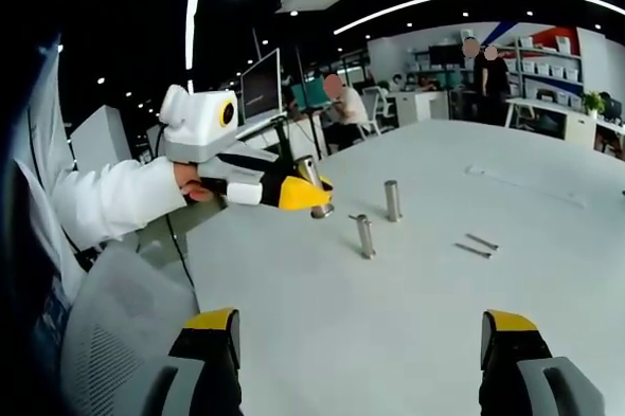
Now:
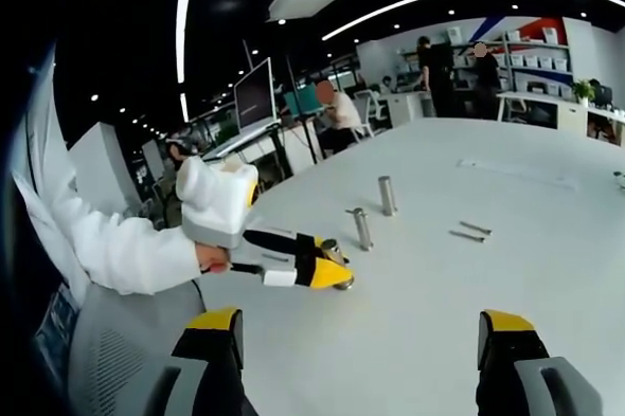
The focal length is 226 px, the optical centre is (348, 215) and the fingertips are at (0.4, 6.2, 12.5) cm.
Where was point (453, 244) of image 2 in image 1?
[458, 257]
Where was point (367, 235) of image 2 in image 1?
[369, 243]
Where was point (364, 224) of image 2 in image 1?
[368, 232]
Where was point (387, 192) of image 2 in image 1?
[392, 197]
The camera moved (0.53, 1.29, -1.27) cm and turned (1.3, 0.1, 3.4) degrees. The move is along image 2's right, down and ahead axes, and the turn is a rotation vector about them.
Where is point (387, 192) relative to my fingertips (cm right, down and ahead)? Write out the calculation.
Match in image 1: (392, 197)
Lens distortion: small
With the camera's turn undone = (392, 197) rotated by (-1.3, -0.1, -3.4) degrees = (391, 200)
Shift in y = 200 − 192 = 8 px, too small to triangulate
Depth ≈ 35.4 cm
Right of the camera = (x − centre x) × depth ÷ focal length = (387 − 348) × 35.4 ÷ 226 = 6.1 cm
Down from the camera = (y − centre y) × depth ÷ focal length = (192 − 215) × 35.4 ÷ 226 = -3.6 cm
Offset = (right, down, depth) − fingertips = (6.1, -3.6, 35.4) − (0.4, 6.2, 12.5) = (5.7, -9.8, 22.9) cm
Would the fingertips close on that exact spot? no
